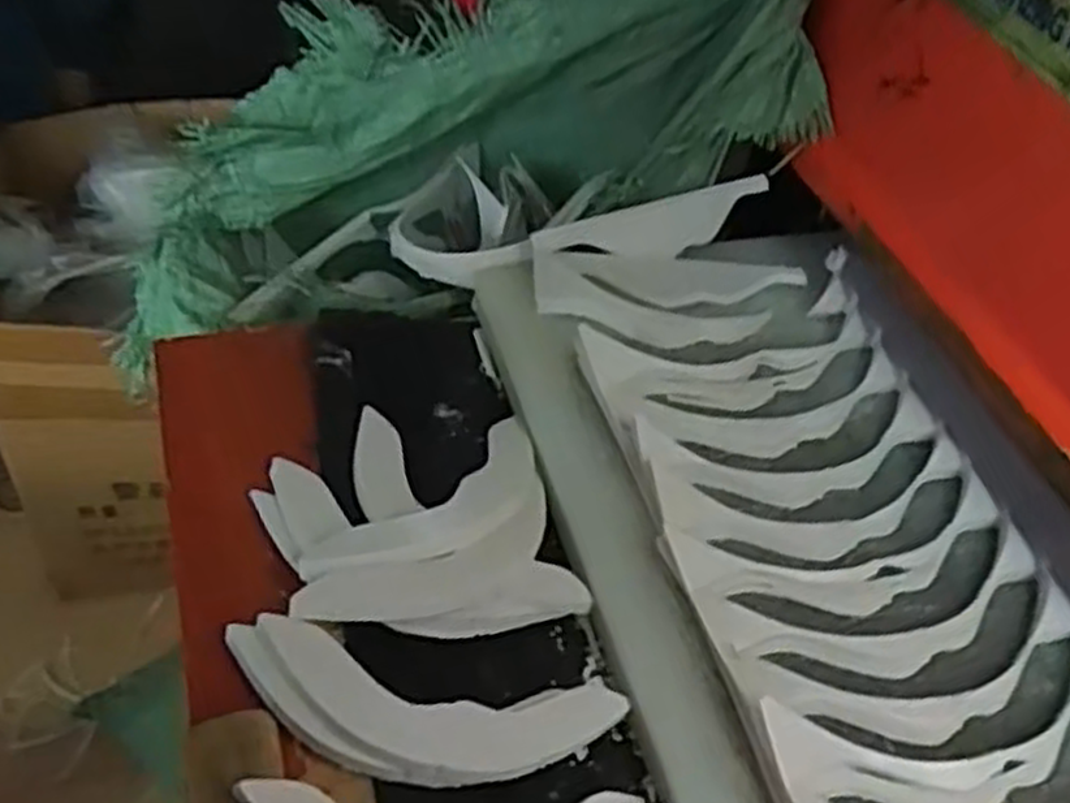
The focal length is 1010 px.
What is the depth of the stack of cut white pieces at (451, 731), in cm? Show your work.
Edges: (224, 636), (622, 718)
Physical size ≈ 20.3 cm
Size in the image = √((622 - 224)² + (718 - 636)²) = 406 px
Distance from the camera = focal length · physical size / size in the image = 1010 · 20.3 / 406 = 50.5 cm
